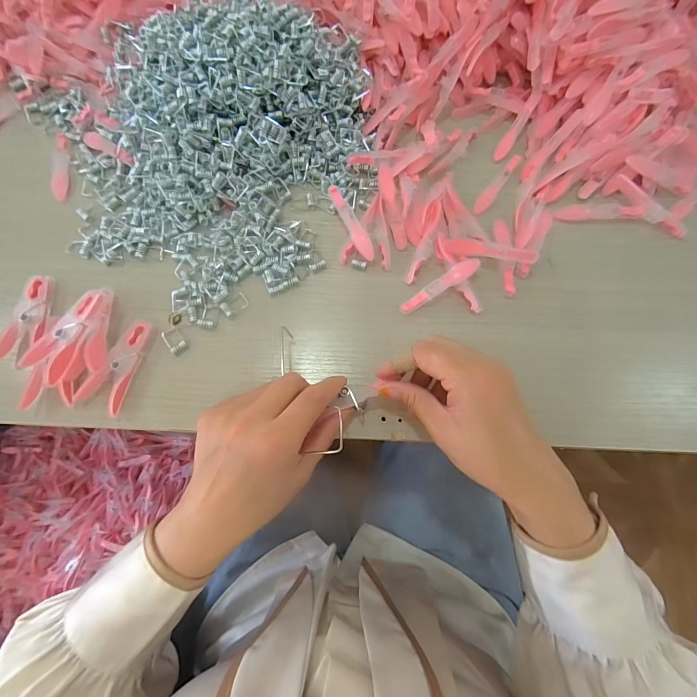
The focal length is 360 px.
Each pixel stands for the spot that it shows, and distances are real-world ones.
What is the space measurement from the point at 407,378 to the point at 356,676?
183mm

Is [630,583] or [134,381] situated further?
[134,381]

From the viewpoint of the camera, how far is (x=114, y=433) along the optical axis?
2.369ft

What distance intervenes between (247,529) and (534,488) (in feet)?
0.599

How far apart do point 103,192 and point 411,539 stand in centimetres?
49.6

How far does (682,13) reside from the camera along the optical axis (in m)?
0.355

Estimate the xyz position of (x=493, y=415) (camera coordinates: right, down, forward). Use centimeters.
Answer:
(8.8, 4.1, 22.1)

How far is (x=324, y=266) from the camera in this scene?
330 millimetres

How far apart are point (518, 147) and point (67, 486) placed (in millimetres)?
939

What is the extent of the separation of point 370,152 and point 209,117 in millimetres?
150

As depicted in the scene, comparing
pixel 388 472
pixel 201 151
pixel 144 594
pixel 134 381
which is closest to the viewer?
pixel 144 594

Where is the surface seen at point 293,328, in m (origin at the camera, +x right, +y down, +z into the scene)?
(-0.047, -0.017, 0.314)

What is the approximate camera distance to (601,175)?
0.348 m

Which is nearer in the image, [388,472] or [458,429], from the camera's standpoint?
[458,429]

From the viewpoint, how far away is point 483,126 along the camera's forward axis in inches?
14.78

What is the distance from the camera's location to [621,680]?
22.3 centimetres

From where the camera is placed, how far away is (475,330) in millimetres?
308

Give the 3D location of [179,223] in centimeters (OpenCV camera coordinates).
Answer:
(-15.5, -11.5, 33.3)

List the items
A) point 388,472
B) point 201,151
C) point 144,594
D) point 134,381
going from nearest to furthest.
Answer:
point 144,594 < point 134,381 < point 201,151 < point 388,472

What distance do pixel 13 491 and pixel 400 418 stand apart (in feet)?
2.821

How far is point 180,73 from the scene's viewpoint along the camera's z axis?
32.2 centimetres

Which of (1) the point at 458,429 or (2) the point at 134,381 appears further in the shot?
(2) the point at 134,381

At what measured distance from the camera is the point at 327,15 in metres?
0.368
